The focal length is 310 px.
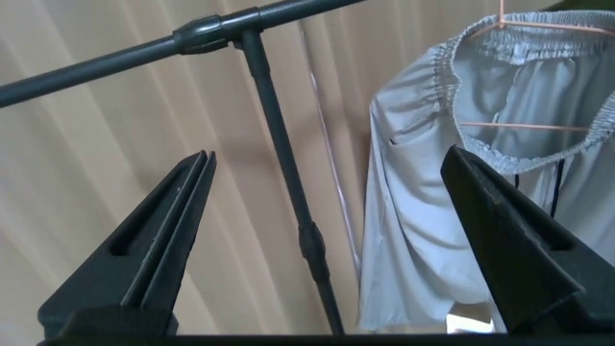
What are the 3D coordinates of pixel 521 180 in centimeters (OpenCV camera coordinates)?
(30.2, 1.1, 43.0)

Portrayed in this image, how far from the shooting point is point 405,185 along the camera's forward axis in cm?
57.8

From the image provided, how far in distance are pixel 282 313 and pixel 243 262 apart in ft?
0.738

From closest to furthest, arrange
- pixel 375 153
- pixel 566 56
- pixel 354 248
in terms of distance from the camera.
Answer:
pixel 566 56 → pixel 375 153 → pixel 354 248

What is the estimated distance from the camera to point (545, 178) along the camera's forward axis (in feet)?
1.338

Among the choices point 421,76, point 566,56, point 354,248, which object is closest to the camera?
point 566,56

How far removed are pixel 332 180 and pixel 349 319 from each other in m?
0.521

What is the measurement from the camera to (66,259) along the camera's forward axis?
638 mm

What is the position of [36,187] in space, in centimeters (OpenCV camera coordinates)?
(-50.0, 2.9, 57.4)

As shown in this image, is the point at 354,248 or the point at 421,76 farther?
the point at 354,248

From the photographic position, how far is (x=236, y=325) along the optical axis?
0.841 m

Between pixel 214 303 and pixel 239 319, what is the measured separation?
0.094m

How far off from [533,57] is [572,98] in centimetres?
7.0

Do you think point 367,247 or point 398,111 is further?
point 367,247

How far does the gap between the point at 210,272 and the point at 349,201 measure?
15.22 inches

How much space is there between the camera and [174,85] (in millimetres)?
571

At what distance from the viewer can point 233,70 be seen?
0.593 meters

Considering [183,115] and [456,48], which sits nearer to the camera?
[456,48]

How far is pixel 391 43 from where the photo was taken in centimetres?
66.4

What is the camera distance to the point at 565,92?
385 mm

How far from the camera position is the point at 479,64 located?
426mm

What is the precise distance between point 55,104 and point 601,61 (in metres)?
0.795

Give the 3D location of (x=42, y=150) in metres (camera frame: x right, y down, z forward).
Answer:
(-0.472, -0.040, 0.557)
